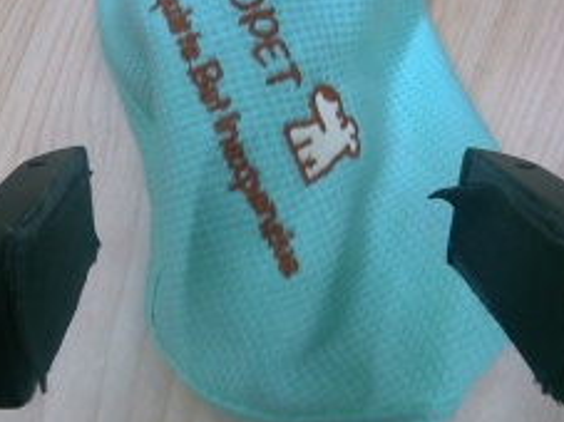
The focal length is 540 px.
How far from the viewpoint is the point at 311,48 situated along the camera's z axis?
0.456 feet

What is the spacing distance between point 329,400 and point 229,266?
0.040 meters

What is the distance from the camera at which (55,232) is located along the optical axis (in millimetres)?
83

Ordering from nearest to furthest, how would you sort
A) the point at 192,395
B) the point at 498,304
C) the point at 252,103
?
1. the point at 498,304
2. the point at 252,103
3. the point at 192,395

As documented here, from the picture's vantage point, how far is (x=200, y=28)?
0.136m

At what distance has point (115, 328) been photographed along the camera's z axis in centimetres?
16.4

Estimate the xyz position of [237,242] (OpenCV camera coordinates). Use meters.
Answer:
(-0.011, 0.007, 0.131)

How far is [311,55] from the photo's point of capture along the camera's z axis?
139 millimetres

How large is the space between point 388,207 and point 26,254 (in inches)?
3.93

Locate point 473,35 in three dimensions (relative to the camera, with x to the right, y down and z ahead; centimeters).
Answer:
(6.1, -5.6, 17.6)

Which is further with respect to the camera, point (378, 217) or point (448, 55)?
point (448, 55)

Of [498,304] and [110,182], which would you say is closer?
[498,304]

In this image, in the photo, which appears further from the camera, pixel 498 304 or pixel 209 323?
pixel 209 323

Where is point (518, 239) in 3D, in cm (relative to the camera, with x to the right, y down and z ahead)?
(3.7, 0.4, 8.9)

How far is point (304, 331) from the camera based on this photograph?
0.429ft

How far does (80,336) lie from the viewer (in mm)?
165

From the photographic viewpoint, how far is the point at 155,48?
138 mm

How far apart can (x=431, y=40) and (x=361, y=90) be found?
1.45 inches

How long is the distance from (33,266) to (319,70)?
0.090 meters

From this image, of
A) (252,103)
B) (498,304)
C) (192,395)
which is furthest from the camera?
(192,395)

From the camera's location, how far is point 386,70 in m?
0.157

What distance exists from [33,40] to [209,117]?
0.095 metres

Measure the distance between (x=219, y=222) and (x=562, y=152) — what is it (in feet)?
0.353
